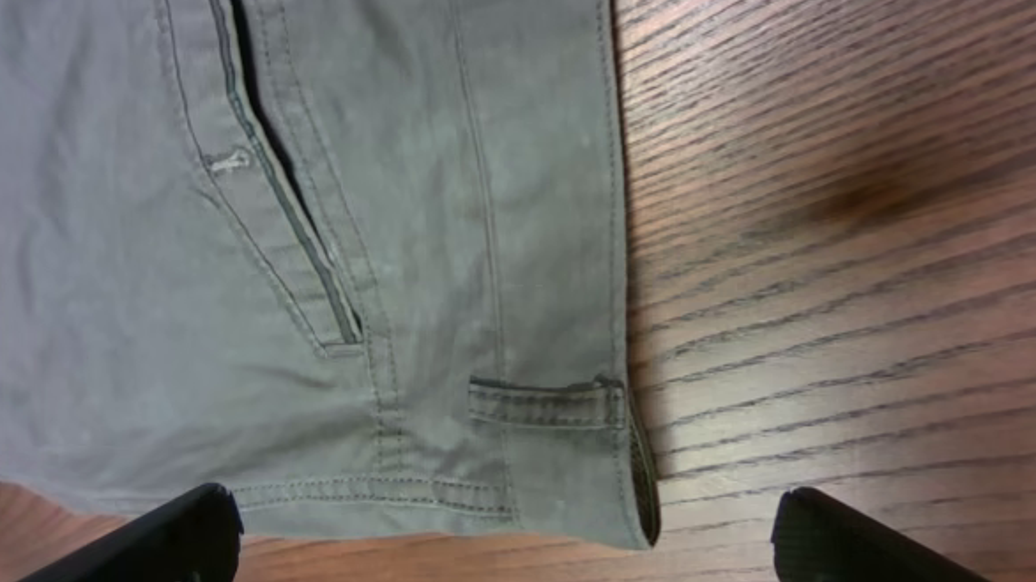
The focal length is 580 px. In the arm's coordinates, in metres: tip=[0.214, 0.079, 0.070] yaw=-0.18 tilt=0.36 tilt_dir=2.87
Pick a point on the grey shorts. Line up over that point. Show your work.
Grey shorts: pixel (285, 184)
Going straight down, the gripper lands at: (603, 332)
Offset right in the image ~ -0.111 m
Offset up in the image ~ 0.033 m
Image right, in the arm's axes = (cos(yaw), sin(yaw)) = (cos(-0.18), sin(-0.18)) = (0.984, -0.179)
Image up, in the arm's axes = (-sin(yaw), cos(yaw)) = (0.179, 0.984)
Move = offset right * image right + offset up * image up = -0.111 * (0.984, -0.179) + 0.033 * (0.179, 0.984) = (-0.103, 0.052) m
New position = tip + move = (0.214, 0.079) + (-0.103, 0.052) = (0.111, 0.131) m
Length of the move = sqrt((-0.103)**2 + 0.052**2) = 0.115 m
Already lined up (within 0.02 m)? 0.115 >= 0.02, so no
